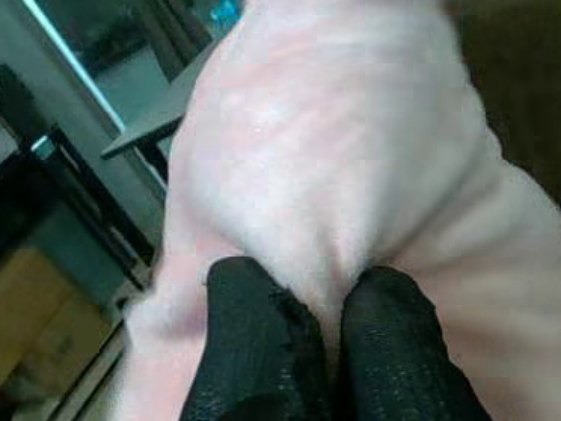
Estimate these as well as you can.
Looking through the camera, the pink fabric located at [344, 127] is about 10.5 centimeters away.
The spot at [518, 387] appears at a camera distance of 11.2 centimeters.
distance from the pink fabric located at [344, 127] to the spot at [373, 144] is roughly 0.6 centimeters
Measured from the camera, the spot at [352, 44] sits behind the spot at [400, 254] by 2.3 centimeters.
